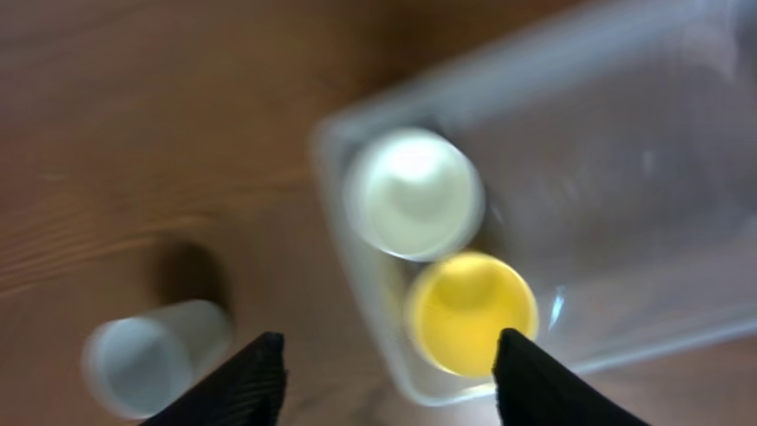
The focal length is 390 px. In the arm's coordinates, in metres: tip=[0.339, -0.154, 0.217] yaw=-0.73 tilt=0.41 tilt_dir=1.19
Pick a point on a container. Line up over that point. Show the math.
Container: pixel (595, 113)
Going straight down, the gripper lands at: (413, 252)
Error right in the picture: about 0.134 m
Error up in the picture: about 0.098 m
Picture right, in the arm's axes = (cos(yaw), sin(yaw)) = (cos(-0.73), sin(-0.73)) = (0.745, -0.667)
Picture up, in the arm's axes = (-sin(yaw), cos(yaw)) = (0.667, 0.745)
Move = error right * picture right + error up * picture up = 0.134 * (0.745, -0.667) + 0.098 * (0.667, 0.745) = (0.165, -0.016) m
New position = tip + move = (0.339, -0.154) + (0.165, -0.016) = (0.504, -0.170) m
Distance to move = sqrt(0.165^2 + (-0.016)^2) = 0.166 m
Lined up already (within 0.02 m)? 0.166 >= 0.02, so no
